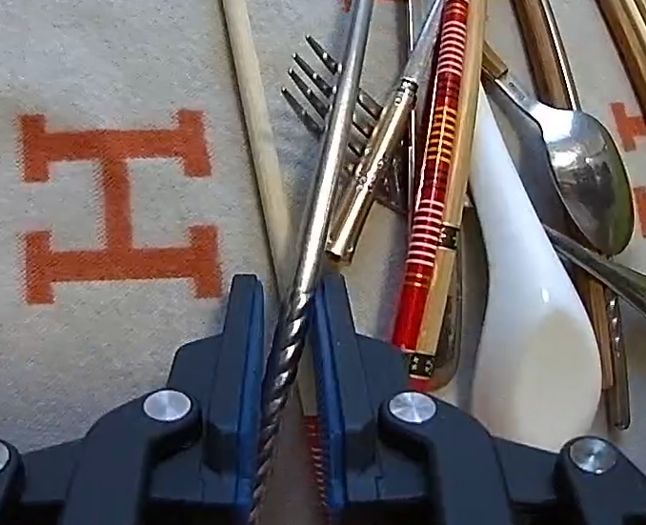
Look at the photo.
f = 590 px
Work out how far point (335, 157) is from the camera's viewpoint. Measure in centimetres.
Somewhere near 13.6 centimetres.
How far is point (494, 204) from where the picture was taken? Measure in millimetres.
Its depth is about 143 millimetres.
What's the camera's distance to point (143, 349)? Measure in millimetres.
Estimated at 128 millimetres.
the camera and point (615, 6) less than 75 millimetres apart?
no
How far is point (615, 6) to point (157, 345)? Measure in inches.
The distance is about 7.1 inches.
